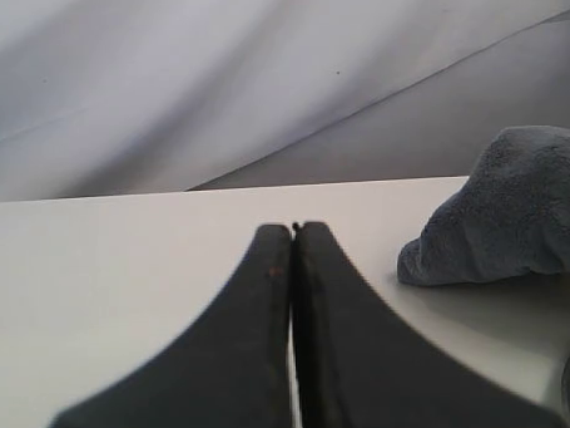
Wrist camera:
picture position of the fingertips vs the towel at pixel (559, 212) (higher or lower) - Lower.
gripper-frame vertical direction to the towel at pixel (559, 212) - Down.
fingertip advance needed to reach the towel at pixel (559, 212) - 18 cm.
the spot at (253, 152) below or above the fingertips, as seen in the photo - Above.
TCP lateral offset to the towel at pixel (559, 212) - Right 14 cm.
